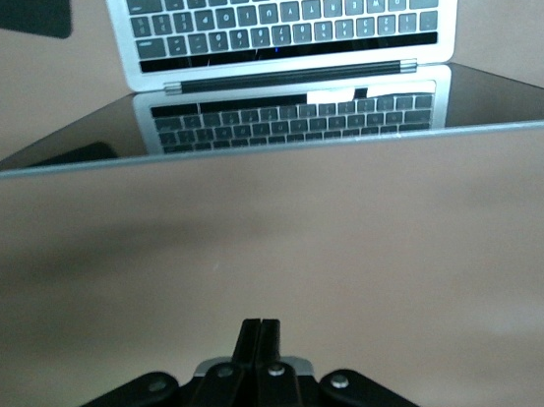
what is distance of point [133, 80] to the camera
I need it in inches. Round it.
14 in.

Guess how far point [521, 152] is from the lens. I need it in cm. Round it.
38 cm.

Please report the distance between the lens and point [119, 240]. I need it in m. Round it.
0.43 m.

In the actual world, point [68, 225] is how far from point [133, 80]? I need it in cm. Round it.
18 cm.

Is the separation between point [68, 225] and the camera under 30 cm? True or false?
False.

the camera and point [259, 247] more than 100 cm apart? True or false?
False.

